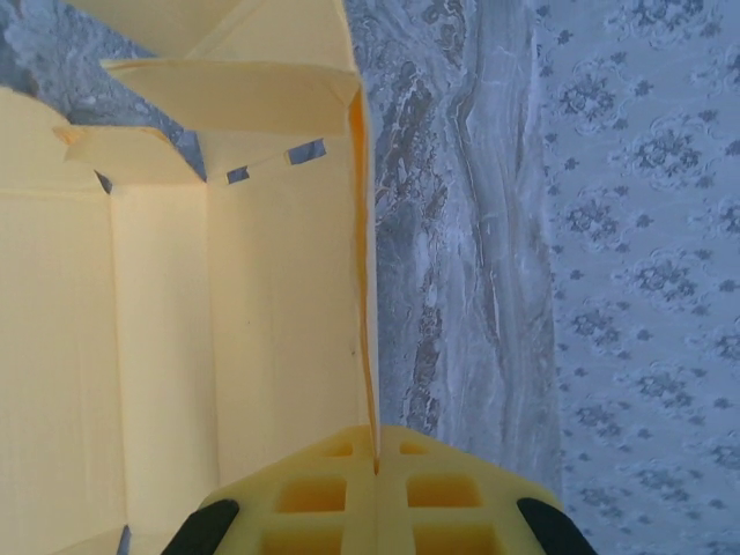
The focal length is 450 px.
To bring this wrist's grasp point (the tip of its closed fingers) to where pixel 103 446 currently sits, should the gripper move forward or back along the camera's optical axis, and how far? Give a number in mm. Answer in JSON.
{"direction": "forward", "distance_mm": 82}

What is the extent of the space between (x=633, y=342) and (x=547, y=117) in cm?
24.4

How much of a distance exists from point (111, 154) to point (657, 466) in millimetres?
569

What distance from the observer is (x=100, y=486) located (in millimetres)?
175

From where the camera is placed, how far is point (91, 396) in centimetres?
17.1

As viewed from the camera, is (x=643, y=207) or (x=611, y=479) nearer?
(x=643, y=207)

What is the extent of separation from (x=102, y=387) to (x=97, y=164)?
8.4 centimetres

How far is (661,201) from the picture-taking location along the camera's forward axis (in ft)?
1.31

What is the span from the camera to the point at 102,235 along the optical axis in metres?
0.17

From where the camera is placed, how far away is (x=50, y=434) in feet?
0.53

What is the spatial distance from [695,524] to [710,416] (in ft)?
0.44

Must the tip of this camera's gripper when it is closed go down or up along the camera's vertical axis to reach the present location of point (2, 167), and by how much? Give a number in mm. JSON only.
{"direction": "up", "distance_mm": 71}

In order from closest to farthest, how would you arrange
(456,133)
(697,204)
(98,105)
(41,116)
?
(41,116) → (98,105) → (456,133) → (697,204)

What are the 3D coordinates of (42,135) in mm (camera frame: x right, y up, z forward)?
(-111, 48, 151)

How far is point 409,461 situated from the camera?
7.5 centimetres

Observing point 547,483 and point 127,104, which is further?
point 547,483

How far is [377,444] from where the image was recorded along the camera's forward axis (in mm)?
79

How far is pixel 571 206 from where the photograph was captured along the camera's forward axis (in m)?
0.46

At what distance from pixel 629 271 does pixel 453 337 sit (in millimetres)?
210

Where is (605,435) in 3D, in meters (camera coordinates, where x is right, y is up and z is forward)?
(0.267, -0.180, 0.512)

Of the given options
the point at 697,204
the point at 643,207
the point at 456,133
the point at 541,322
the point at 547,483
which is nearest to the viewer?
the point at 456,133

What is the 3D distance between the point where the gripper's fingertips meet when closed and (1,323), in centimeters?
13.6

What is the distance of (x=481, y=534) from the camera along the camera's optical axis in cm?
6.0

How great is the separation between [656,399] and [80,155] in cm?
52.4

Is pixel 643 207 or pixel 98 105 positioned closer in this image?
pixel 98 105

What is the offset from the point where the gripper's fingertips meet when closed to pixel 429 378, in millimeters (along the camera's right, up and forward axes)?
(43, -41, 248)

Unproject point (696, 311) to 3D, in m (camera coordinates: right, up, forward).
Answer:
(0.297, -0.031, 0.409)
